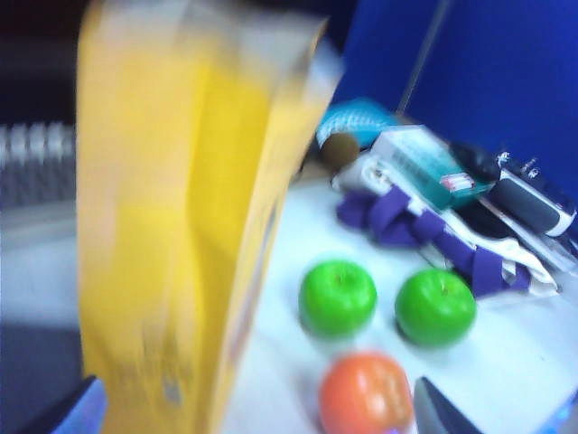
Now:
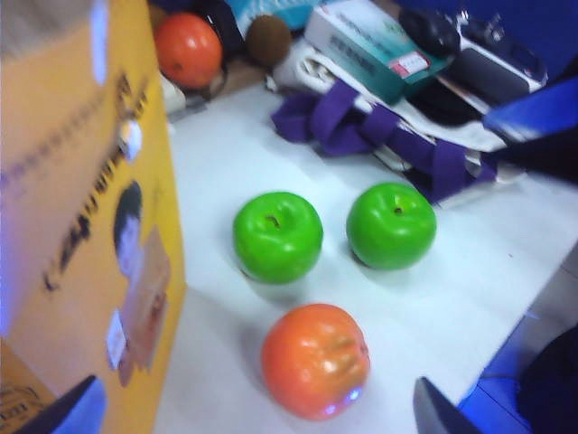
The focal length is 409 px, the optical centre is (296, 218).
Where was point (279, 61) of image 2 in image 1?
[345, 169]
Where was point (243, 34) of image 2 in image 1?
[320, 144]
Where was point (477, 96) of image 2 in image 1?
[512, 219]
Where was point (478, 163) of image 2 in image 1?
[513, 272]
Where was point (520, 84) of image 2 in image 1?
[552, 214]
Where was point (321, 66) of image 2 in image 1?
[381, 174]
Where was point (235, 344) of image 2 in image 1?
[291, 385]
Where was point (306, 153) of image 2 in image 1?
[360, 241]
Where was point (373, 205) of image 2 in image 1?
[423, 285]
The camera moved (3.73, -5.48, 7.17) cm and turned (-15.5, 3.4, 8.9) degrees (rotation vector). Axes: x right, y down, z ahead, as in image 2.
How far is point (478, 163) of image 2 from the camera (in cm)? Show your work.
In image 1: (513, 272)
Lens distortion: small
Corrected for the turn = (513, 272) rotated by (15.5, -3.4, -8.9) degrees = (482, 129)
Shift in y = 129 - 163 = -34 px
Pixels from centre = 129 - 218 = -89 px
Depth = (focal length · move down - pixels from centre · move ahead) / shift = (409 · (-5.48) - (-89) · 7.17) / (-34) = (-2241.32 - (-638.13)) / (-34) = -1603.19 / (-34) = 47.2 cm
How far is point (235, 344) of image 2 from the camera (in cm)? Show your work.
In image 1: (291, 385)
Lens distortion: small
Corrected for the turn = (291, 385) rotated by (15.5, -3.4, -8.9) degrees = (284, 267)
Shift in y = 267 - 344 = -77 px
Pixels from centre = 267 - 218 = 49 px
Depth = (focal length · move down - pixels from centre · move ahead) / shift = (409 · (-5.48) - 49 · 7.17) / (-77) = (-2241.32 - 351.33) / (-77) = -2592.65 / (-77) = 33.7 cm
